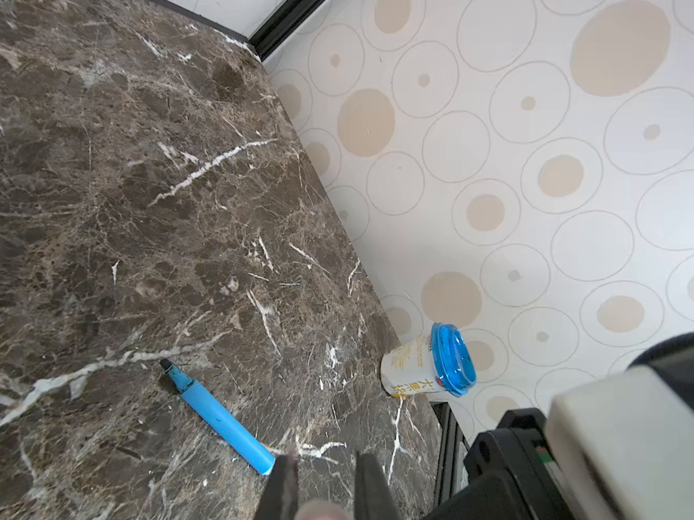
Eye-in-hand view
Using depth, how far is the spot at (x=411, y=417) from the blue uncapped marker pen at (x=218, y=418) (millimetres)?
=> I get 375 mm.
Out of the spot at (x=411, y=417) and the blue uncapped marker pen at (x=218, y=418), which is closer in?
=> Going with the blue uncapped marker pen at (x=218, y=418).
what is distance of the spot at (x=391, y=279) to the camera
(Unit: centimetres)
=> It's roughly 68.9 cm from the lens.
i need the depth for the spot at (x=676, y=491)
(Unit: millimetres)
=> The spot at (x=676, y=491) sits about 64 mm away.
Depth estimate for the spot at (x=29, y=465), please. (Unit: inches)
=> About 6.4 in from the camera.
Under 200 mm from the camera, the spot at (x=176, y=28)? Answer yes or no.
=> No.
